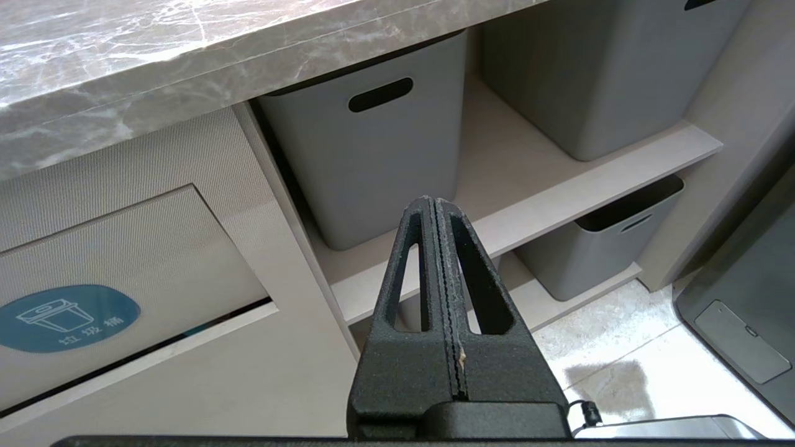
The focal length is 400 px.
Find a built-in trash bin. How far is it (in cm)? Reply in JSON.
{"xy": [586, 252], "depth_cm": 82.4}
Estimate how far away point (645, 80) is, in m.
0.611
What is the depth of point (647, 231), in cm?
89.4
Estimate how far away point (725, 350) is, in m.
0.878
